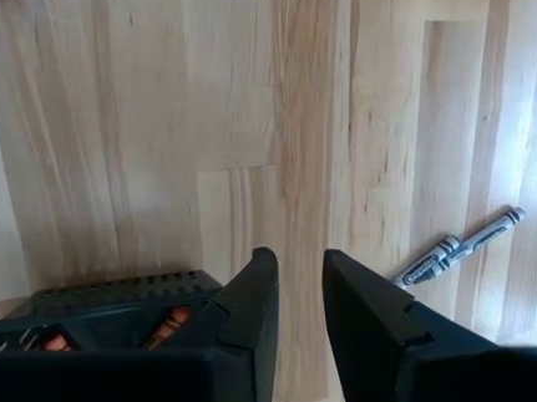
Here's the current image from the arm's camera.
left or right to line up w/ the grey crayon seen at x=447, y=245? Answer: right
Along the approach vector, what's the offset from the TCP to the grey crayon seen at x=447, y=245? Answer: about 14.4 centimetres
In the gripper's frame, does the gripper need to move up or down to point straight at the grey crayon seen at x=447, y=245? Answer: down
